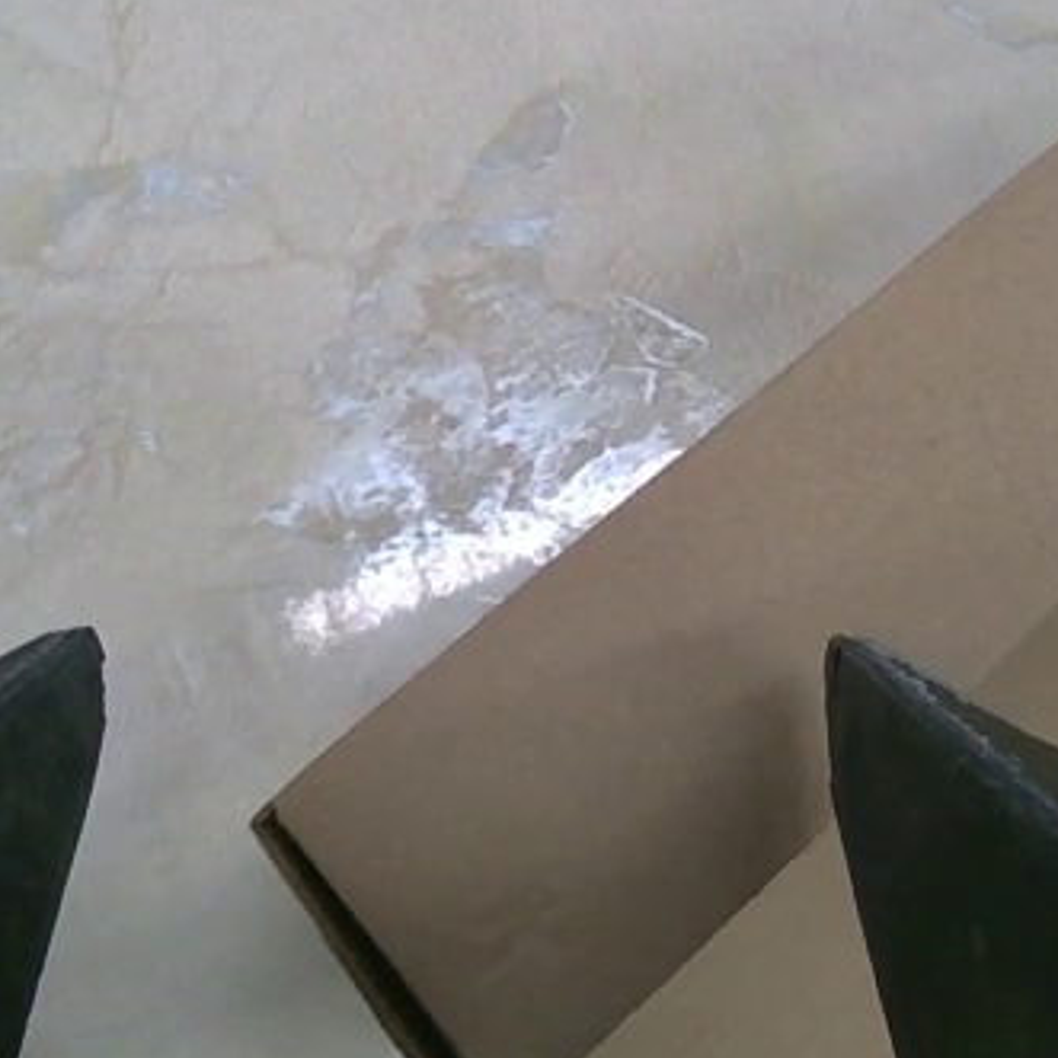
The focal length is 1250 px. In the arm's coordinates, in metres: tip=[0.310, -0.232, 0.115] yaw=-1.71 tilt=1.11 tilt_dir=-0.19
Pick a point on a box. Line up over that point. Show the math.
Box: at (548, 819)
Where the gripper would land: (452, 679)
Offset right in the picture ≈ 0.013 m
Offset up in the picture ≈ -0.017 m
Picture right, in the arm's axes = (cos(yaw), sin(yaw)) = (cos(-1.71), sin(-1.71)) = (-0.139, -0.990)
Picture up, in the arm's axes = (-sin(yaw), cos(yaw)) = (0.990, -0.139)
Move = offset right × picture right + offset up × picture up = 0.013 × (-0.139, -0.990) + (-0.017) × (0.990, -0.139) = (-0.019, -0.011) m
New position = tip + move = (0.310, -0.232) + (-0.019, -0.011) = (0.291, -0.243) m
Length of the move = √((-0.019)² + (-0.011)²) = 0.022 m
Lined up to begin with (within 0.02 m)? 0.022 ≥ 0.02, so no
